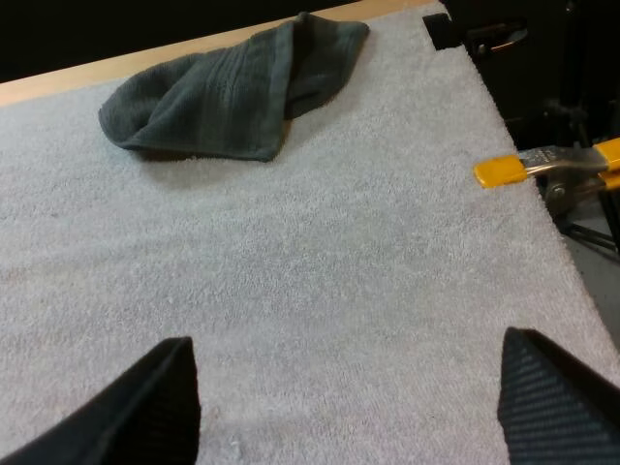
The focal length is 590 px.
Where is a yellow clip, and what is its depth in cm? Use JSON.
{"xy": [502, 170], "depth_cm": 43.8}
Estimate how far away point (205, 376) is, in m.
0.360
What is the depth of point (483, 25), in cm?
58.9
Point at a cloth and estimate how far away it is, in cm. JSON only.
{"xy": [223, 102], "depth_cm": 51.7}
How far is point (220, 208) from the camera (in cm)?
46.7
